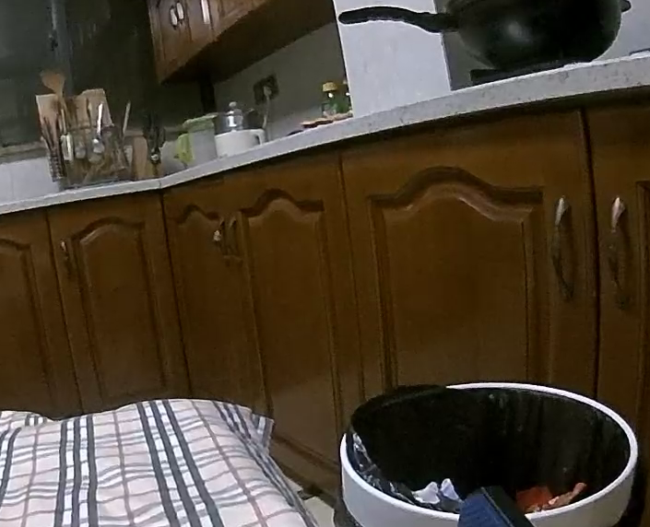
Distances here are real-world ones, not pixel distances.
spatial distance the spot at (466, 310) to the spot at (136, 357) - 1.2 m
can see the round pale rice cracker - no
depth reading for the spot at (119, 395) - 1.6 m
